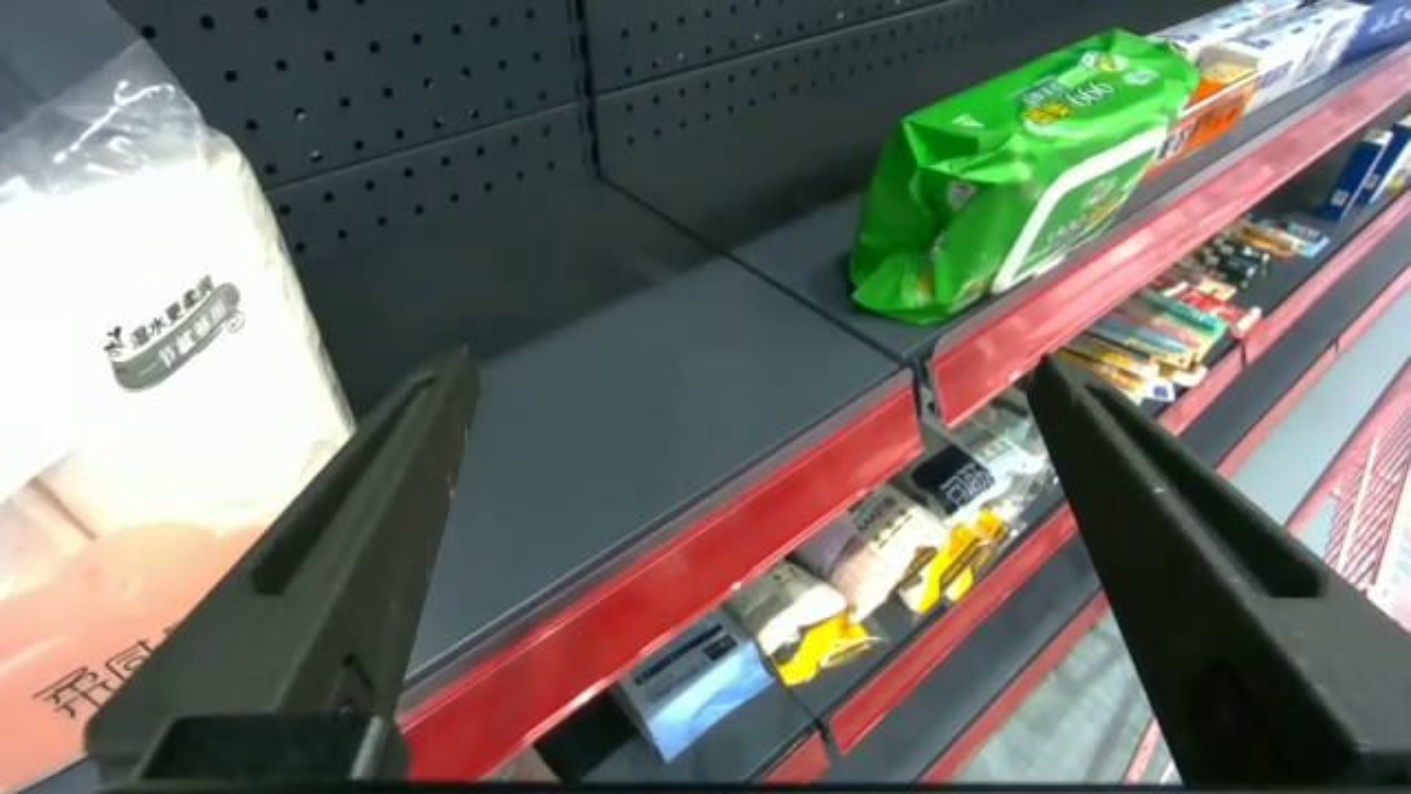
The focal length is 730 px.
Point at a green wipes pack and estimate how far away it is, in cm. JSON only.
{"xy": [1026, 153], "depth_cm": 32.2}
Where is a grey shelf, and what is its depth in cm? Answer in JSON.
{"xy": [618, 420], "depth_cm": 34.9}
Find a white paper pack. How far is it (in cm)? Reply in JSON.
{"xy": [133, 420], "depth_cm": 20.4}
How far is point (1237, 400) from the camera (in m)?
1.41
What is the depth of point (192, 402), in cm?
21.3
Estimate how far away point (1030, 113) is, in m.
0.35
